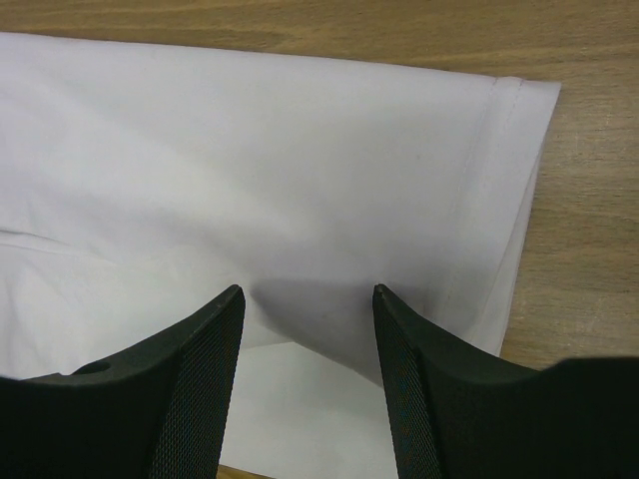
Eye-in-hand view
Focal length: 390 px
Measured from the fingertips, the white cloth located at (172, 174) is 9.0 centimetres away.
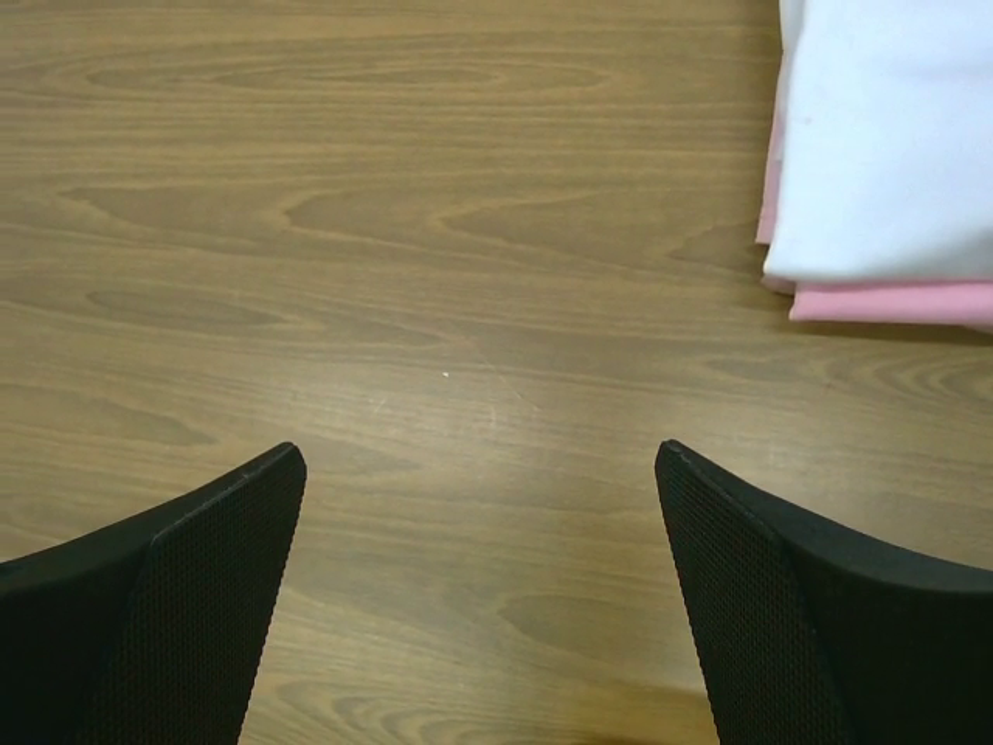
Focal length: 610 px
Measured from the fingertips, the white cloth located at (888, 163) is 23.7 centimetres away.
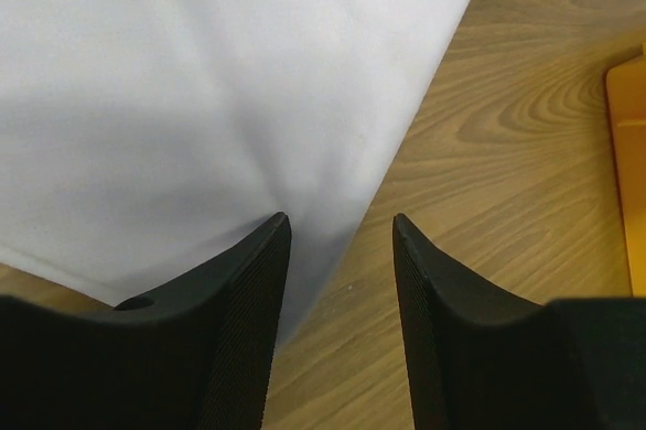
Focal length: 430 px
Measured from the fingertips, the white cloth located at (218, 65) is 6.5 centimetres away.
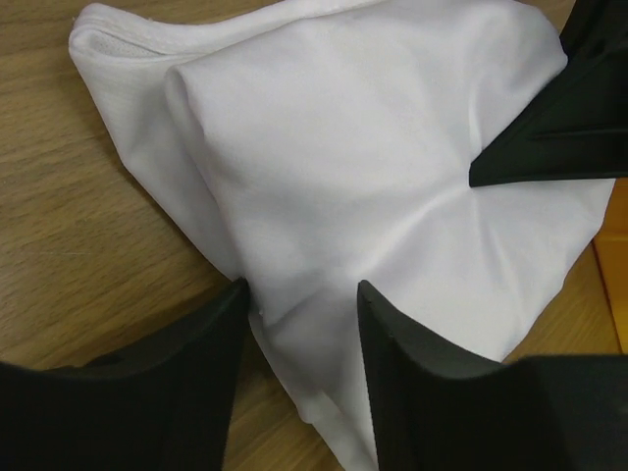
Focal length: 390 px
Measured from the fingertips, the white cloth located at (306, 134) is 5.8 centimetres away.
